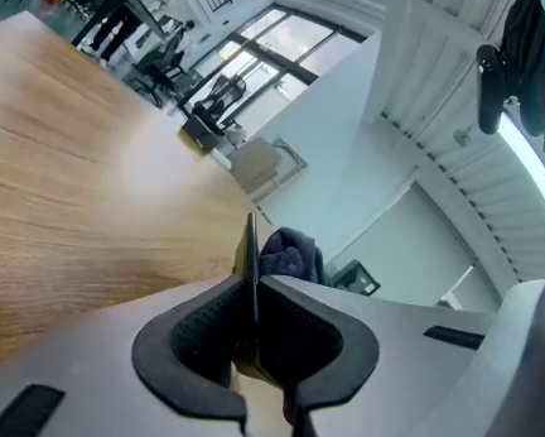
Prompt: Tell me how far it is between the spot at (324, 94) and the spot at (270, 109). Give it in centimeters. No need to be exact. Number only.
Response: 107

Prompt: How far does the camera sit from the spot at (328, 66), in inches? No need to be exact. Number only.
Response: 121

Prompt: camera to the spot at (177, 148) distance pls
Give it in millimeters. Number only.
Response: 491

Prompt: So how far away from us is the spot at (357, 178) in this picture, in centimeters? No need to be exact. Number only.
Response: 267

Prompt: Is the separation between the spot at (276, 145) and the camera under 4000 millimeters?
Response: yes

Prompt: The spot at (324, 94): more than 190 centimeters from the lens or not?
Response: yes

